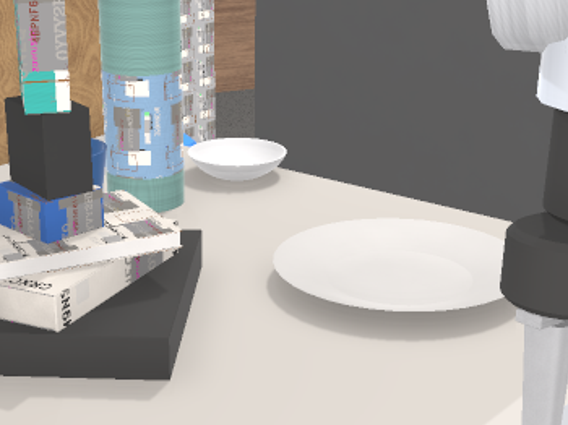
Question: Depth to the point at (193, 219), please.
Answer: Approx. 4.5 ft.

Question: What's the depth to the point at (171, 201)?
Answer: Approx. 4.6 ft.

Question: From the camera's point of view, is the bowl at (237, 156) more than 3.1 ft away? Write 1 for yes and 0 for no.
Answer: 1

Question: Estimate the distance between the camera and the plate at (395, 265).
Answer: Approx. 4.1 ft.

